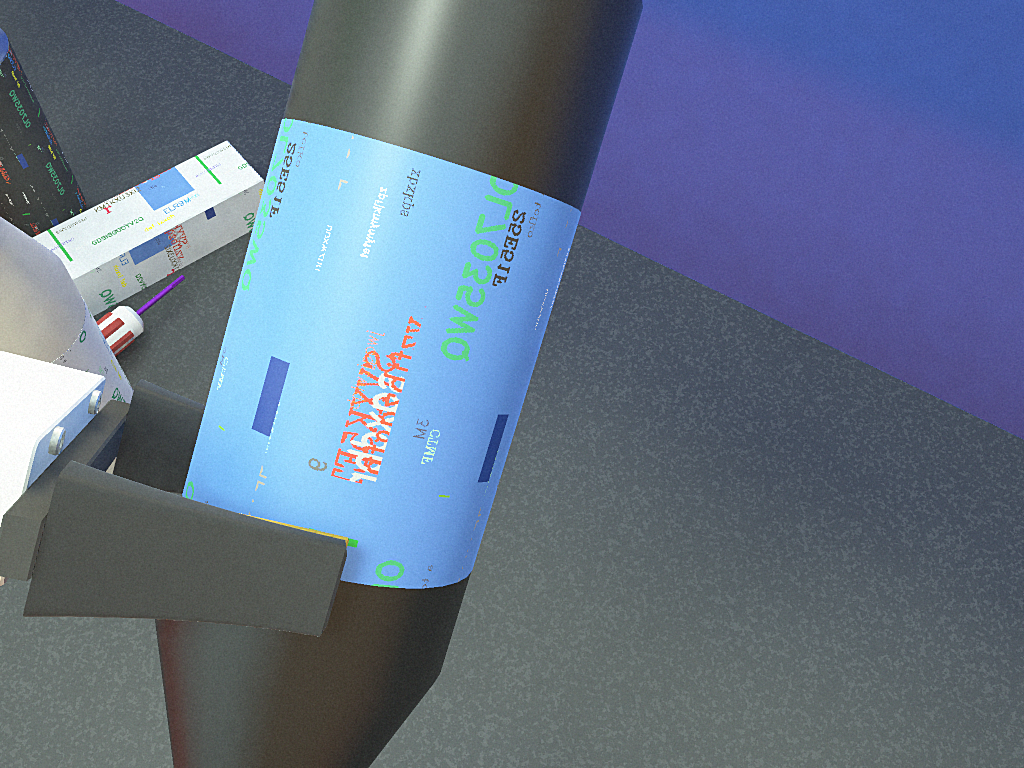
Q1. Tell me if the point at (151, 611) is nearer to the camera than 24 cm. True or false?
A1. True

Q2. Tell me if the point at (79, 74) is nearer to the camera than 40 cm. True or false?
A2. False

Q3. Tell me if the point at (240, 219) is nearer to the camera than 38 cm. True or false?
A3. False

